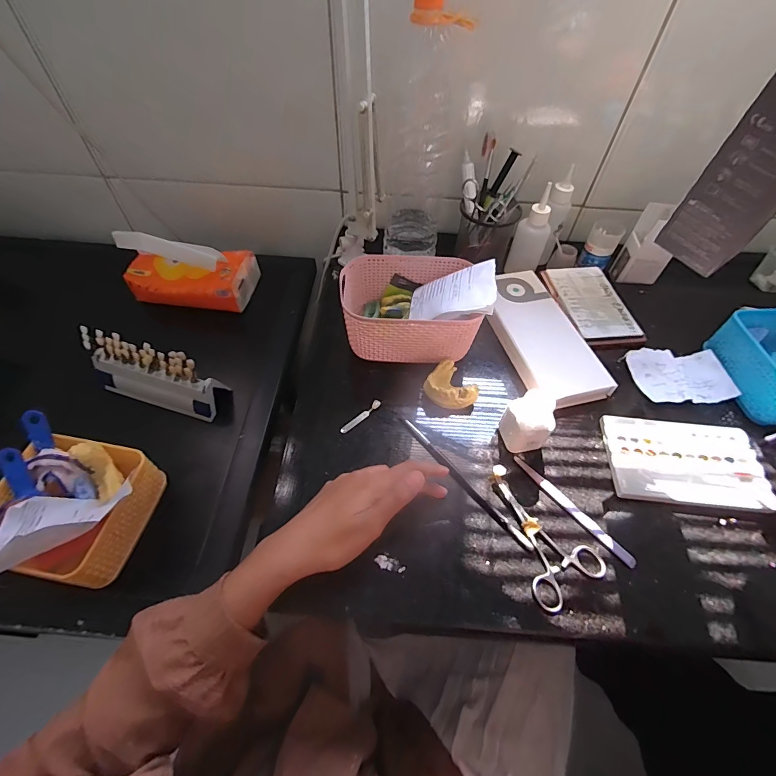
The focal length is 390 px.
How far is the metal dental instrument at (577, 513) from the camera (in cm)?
38.9
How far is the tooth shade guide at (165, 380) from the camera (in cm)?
51.1
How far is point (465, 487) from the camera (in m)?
0.399
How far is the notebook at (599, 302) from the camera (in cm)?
56.0
